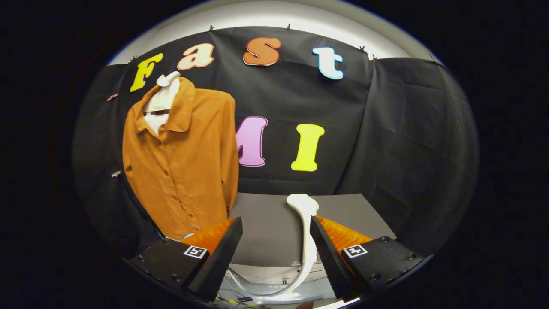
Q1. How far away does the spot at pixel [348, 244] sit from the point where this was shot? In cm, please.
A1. 7.6 centimetres

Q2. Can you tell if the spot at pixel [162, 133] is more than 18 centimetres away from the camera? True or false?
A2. true

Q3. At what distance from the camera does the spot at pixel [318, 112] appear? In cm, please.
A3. 71.7 centimetres

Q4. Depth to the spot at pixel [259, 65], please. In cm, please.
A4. 56.4 centimetres

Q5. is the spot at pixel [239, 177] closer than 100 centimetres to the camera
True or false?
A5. true

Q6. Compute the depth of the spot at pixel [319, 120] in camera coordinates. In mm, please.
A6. 741 millimetres

